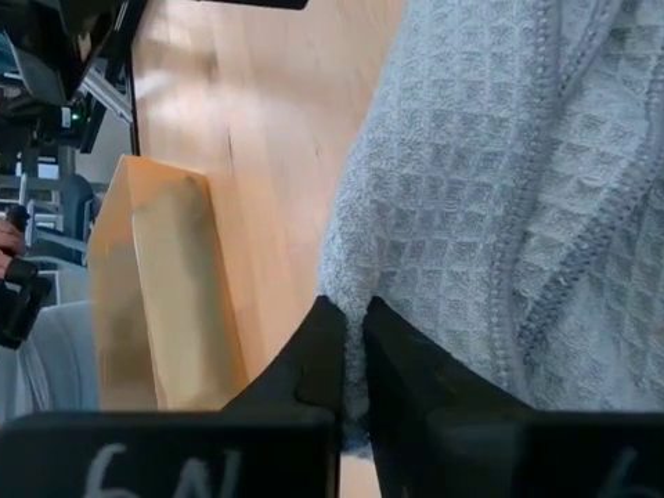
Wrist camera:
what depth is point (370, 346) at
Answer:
88 mm
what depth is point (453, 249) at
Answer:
110 mm
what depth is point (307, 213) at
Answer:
275 mm
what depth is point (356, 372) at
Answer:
93 mm
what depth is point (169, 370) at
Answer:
303 mm
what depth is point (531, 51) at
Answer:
106 mm
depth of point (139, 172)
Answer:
361 mm
